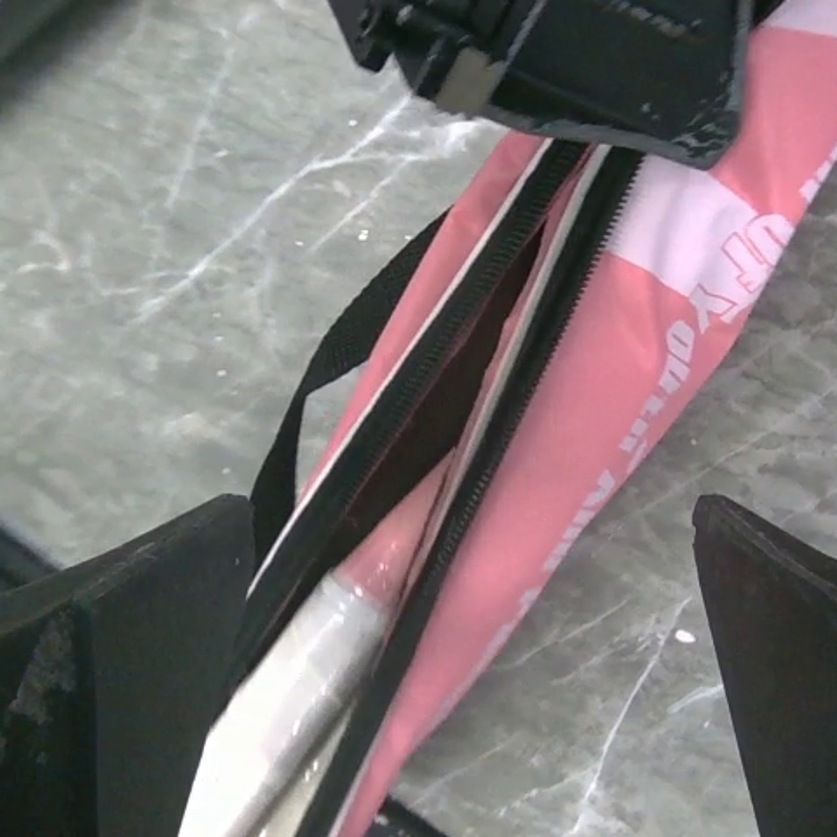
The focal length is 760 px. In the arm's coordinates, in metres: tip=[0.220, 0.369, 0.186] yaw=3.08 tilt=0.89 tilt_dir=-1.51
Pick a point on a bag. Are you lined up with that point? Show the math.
Bag: at (546, 323)
Where the gripper would land if lowered straight down: (483, 500)
Gap right in the picture ≈ 0.014 m
Gap up in the picture ≈ 0.039 m
Picture right, in the arm's axes = (cos(yaw), sin(yaw)) = (cos(3.08), sin(3.08)) = (-0.998, 0.062)
Picture up, in the arm's axes = (-sin(yaw), cos(yaw)) = (-0.062, -0.998)
Move = gap right · picture right + gap up · picture up = 0.014 · (-0.998, 0.062) + 0.039 · (-0.062, -0.998) = (-0.016, -0.038) m
Goal = tip + move = (0.220, 0.369) + (-0.016, -0.038) = (0.204, 0.331) m
Length of the move = √((-0.016)² + (-0.038)²) = 0.041 m
Lined up (within 0.02 m)? 0.041 ≥ 0.02, so no
